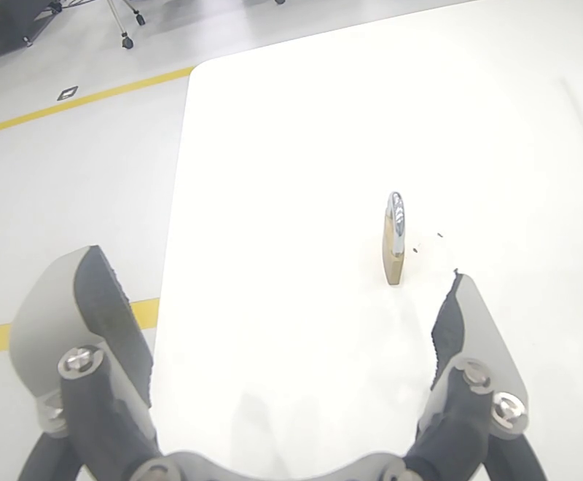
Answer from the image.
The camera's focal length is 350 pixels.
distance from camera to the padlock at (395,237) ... 21cm
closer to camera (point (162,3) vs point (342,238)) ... Point (342,238)
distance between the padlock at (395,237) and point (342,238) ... 7cm
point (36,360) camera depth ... 8cm
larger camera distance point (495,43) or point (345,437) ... Point (495,43)
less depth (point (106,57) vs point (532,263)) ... Point (532,263)
